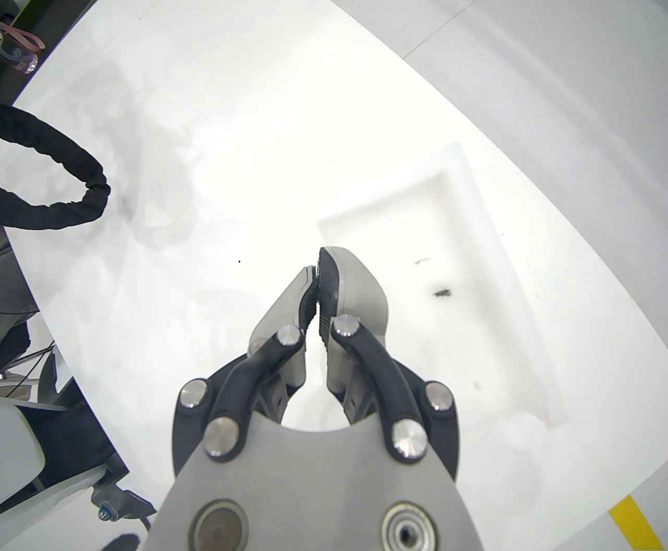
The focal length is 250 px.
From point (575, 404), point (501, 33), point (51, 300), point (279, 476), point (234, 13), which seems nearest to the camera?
point (279, 476)

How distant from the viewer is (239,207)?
29.6cm

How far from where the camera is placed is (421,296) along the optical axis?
244mm

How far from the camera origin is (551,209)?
234 mm

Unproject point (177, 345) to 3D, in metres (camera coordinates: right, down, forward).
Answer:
(-0.180, 0.097, 0.306)

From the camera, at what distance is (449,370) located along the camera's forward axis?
0.776 feet

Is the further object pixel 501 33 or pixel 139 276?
pixel 501 33

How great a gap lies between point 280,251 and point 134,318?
21.5cm

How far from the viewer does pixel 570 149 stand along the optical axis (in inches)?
30.03

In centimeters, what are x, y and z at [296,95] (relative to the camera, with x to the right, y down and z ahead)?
(-3.2, -20.3, 28.7)

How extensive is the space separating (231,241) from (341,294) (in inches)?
9.23

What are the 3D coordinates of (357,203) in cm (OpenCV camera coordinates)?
(3.6, -6.9, 27.0)

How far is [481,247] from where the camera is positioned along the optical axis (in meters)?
0.245

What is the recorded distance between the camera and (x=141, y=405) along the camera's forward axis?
31.4 cm

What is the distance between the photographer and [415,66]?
0.846 meters

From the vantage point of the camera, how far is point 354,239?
265mm

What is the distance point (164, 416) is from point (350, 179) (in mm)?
368

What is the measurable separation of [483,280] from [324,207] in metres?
0.180

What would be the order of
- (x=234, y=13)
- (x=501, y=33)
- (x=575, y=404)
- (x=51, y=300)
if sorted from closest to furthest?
(x=575, y=404) → (x=234, y=13) → (x=51, y=300) → (x=501, y=33)

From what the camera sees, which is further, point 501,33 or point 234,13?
point 501,33

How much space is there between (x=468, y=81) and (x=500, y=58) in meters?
0.152

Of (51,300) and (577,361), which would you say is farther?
(51,300)

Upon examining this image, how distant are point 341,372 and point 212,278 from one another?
25.5 cm
